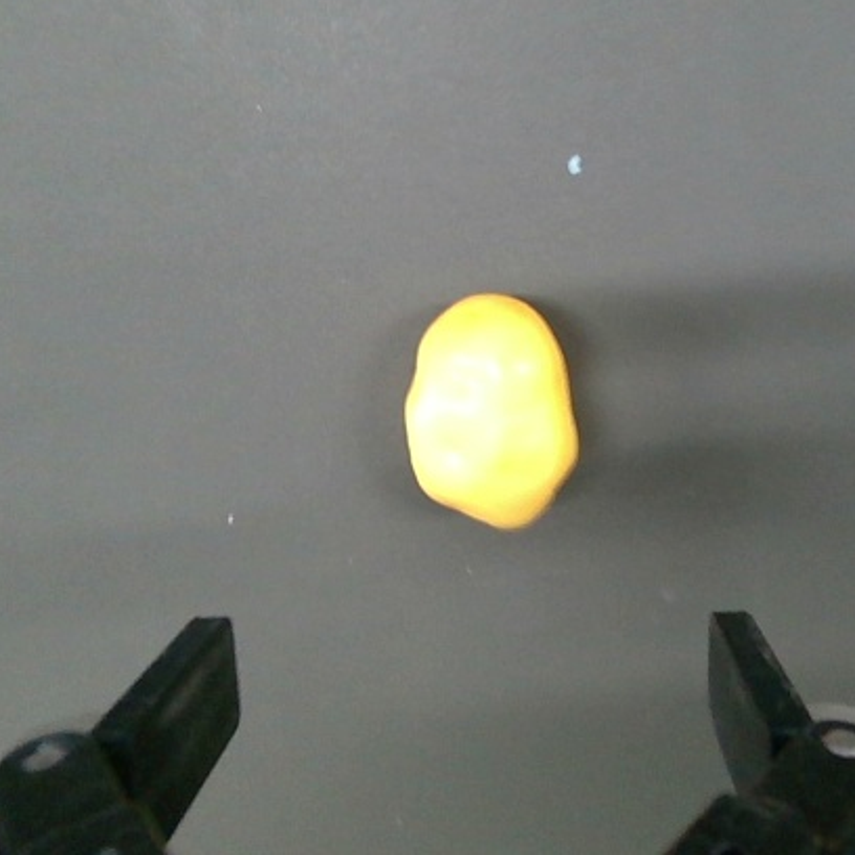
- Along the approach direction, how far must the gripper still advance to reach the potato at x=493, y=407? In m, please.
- 0.143m from the fingertips.
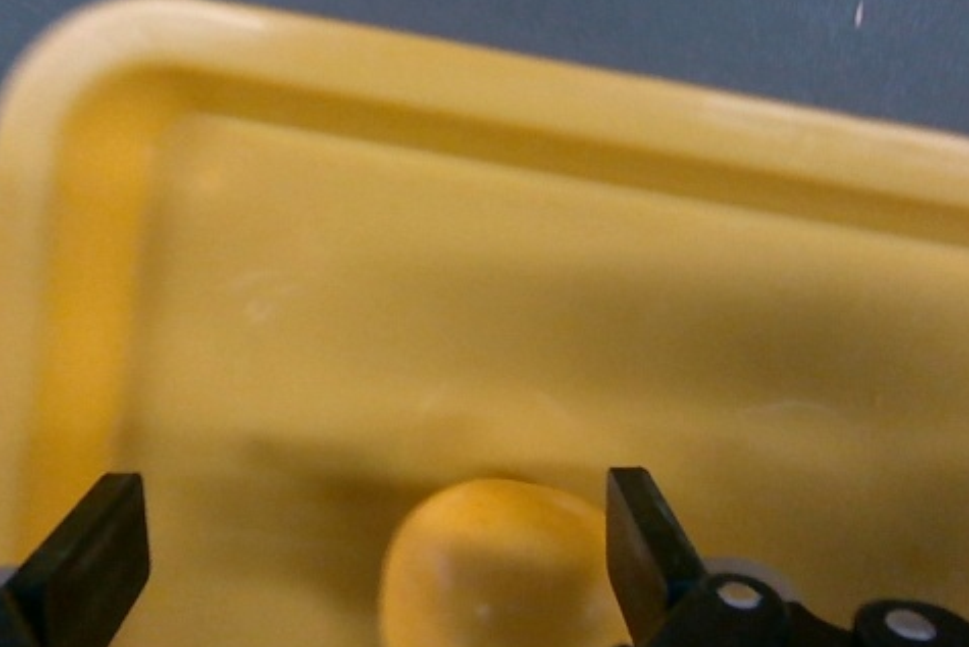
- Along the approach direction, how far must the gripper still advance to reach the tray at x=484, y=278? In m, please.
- 0.038m from the fingertips.
